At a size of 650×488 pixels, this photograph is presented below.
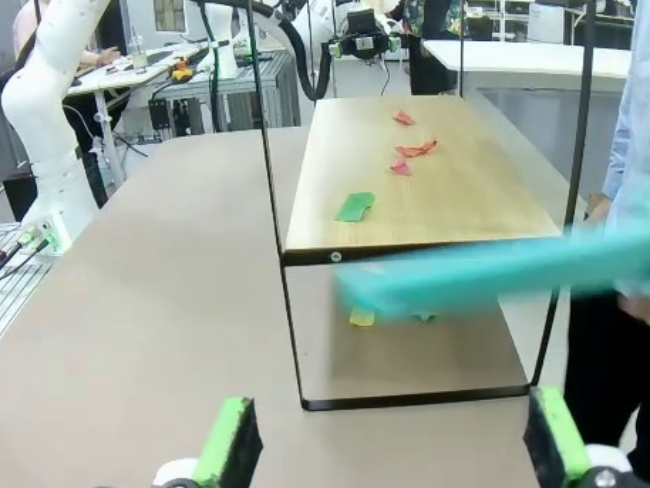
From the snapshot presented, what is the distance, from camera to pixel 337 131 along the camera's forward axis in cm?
53.4

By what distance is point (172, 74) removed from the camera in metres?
2.26

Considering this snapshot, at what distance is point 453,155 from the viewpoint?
0.43 m

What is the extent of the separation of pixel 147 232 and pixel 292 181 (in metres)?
0.25

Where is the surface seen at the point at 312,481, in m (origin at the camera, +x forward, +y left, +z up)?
(0.360, 0.011, -0.177)

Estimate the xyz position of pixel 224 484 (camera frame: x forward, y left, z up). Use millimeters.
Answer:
(107, 23, -54)

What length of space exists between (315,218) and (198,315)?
10.23 inches

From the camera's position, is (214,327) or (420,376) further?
(214,327)

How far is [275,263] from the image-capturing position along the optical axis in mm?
637

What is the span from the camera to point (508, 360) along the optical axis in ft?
1.42

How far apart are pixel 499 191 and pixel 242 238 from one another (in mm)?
427

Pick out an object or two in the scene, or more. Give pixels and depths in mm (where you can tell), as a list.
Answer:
- shelf (411, 188): 391 mm
- duster (546, 266)

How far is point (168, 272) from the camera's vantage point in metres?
0.67

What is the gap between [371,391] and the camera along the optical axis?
1.419 ft

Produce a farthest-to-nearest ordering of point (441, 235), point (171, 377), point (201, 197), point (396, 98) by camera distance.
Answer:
point (201, 197) > point (396, 98) > point (171, 377) > point (441, 235)

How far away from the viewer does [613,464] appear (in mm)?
94

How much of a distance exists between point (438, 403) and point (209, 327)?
263mm

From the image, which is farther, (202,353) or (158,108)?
(158,108)
